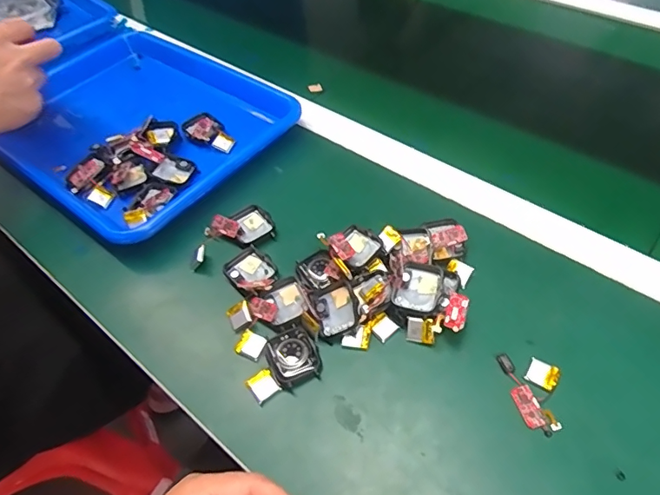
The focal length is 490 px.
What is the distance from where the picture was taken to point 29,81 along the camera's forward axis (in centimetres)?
48.5

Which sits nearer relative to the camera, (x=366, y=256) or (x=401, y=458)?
(x=401, y=458)

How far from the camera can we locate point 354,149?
0.536m

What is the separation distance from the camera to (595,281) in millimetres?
397

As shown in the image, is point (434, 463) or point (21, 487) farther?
point (21, 487)

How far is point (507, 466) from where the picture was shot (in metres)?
0.318

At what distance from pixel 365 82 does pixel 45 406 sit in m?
0.571

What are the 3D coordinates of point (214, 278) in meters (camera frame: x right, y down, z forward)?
(-0.103, 0.028, 0.443)

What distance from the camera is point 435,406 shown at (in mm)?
346

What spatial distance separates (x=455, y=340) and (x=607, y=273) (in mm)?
149

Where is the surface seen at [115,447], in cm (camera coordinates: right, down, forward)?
(-34.8, 32.6, 81.9)

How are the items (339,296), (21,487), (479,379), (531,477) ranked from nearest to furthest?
(531,477)
(479,379)
(339,296)
(21,487)

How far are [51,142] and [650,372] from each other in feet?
2.183

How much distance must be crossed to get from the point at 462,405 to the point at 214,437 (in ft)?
0.593

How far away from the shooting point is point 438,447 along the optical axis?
329 millimetres

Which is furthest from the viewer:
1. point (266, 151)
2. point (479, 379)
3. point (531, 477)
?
point (266, 151)

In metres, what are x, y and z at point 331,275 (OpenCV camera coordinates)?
(0.002, 0.024, 0.416)

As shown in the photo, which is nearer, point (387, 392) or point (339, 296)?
point (387, 392)

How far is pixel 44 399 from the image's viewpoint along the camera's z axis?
64.2 centimetres

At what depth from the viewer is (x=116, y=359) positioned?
684 mm

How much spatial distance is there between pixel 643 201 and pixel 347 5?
1.191 m

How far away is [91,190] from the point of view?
0.507 m

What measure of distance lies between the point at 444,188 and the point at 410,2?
3.784ft
